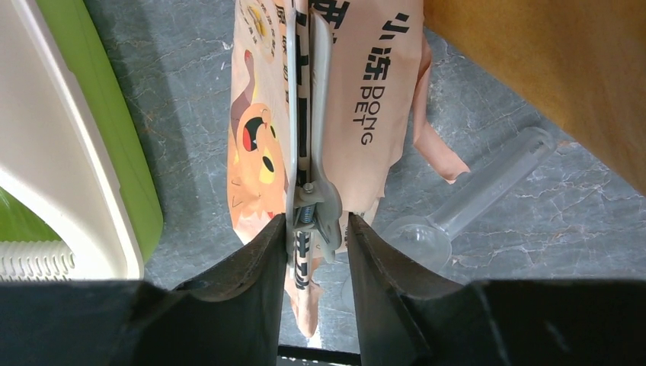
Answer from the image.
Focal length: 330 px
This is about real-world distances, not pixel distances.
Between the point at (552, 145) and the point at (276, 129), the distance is 22.8 centimeters.
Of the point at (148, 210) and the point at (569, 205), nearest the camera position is the point at (569, 205).
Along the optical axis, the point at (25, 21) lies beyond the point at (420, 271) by 14.6 centimeters.
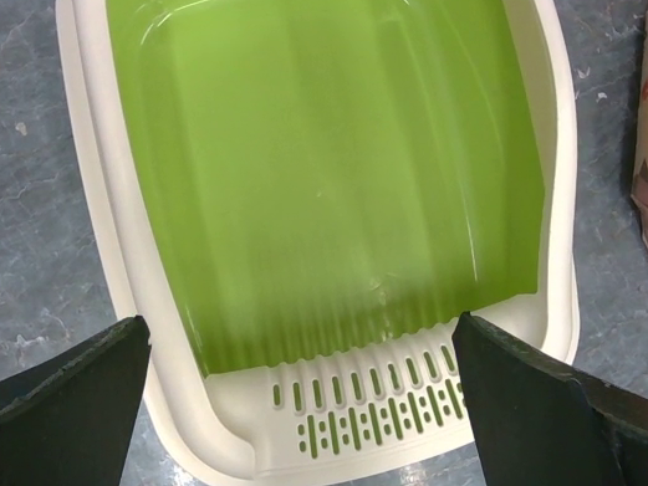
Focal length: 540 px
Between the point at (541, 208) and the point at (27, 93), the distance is 35.0 centimeters.
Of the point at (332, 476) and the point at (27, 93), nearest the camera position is the point at (332, 476).
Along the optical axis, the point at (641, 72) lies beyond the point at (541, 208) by 13.8 centimeters.
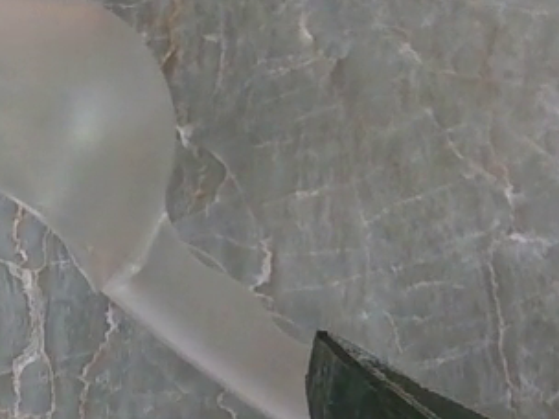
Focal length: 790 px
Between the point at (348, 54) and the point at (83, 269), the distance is 8.6 centimeters.
